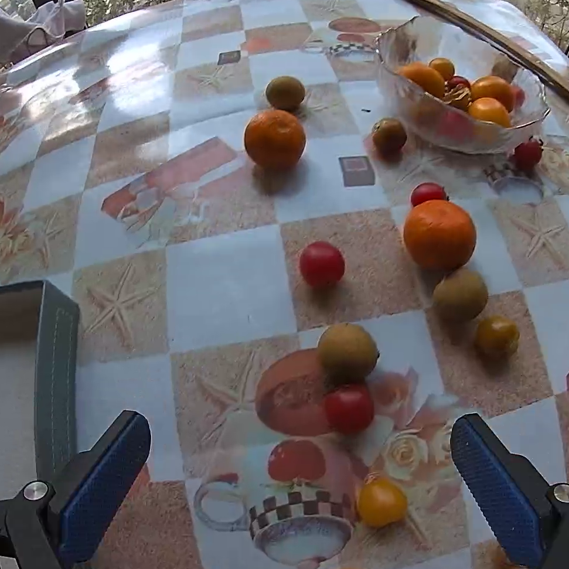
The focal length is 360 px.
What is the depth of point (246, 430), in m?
0.16
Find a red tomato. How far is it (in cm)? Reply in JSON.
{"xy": [349, 408], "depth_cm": 14.8}
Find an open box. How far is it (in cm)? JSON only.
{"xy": [58, 355], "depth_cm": 15.6}
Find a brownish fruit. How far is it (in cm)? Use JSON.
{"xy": [346, 351], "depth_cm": 15.2}
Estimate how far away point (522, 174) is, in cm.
20.9
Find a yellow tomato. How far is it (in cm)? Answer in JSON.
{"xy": [381, 501], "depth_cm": 13.5}
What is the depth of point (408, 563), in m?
0.14
